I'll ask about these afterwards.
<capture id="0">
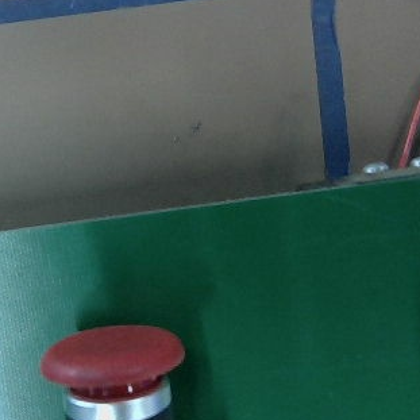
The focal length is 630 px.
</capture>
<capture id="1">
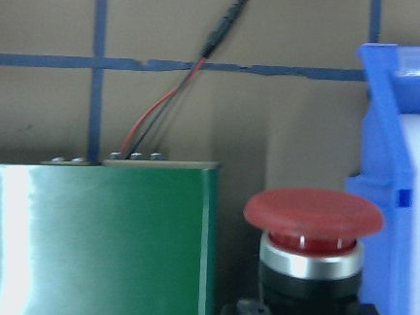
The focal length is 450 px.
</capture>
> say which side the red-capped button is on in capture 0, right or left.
left
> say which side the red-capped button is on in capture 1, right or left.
right
